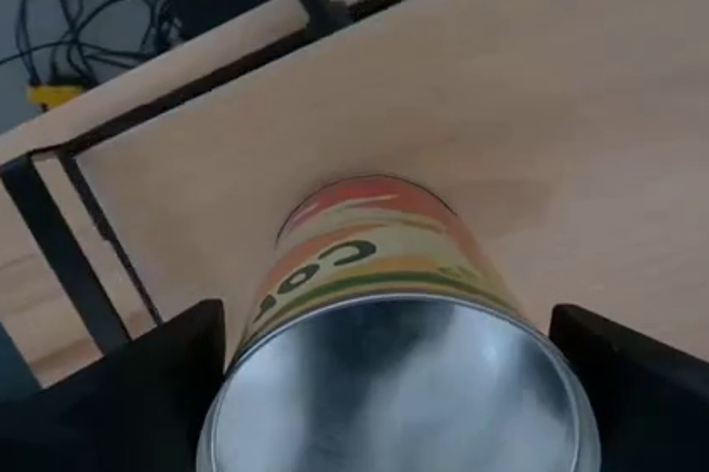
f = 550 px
**How far is the orange corn can at (388, 378) from the end of the gripper fingers? [centimetres] Leave out the unit.**
2.0

